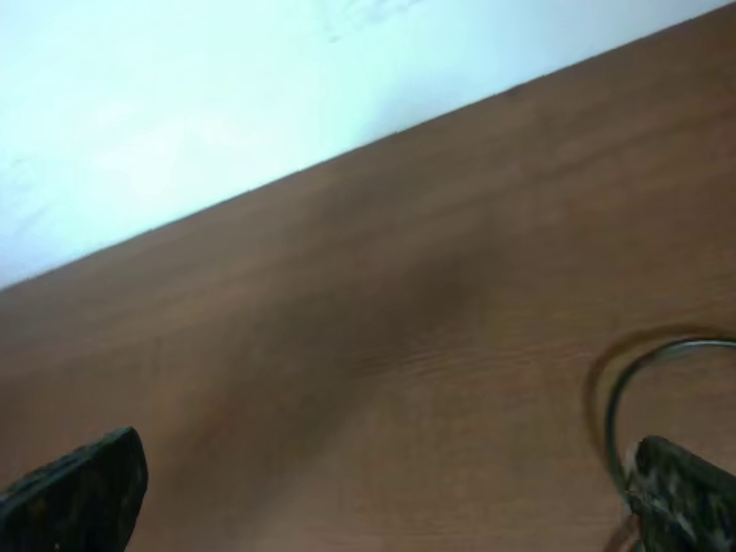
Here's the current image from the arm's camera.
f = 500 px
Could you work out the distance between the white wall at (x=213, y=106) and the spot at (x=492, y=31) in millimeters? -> I get 252 mm.
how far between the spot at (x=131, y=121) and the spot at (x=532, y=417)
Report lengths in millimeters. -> 432 mm or so.
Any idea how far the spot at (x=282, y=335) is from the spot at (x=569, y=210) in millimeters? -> They're about 261 mm apart.
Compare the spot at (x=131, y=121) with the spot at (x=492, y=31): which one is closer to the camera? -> That's the spot at (x=492, y=31).
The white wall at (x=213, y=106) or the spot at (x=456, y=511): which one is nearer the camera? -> Going with the spot at (x=456, y=511).
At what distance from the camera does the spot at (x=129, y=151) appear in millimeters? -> Roughly 507 mm from the viewpoint.
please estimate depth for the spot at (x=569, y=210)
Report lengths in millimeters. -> The camera is 362 mm from the spot at (x=569, y=210).
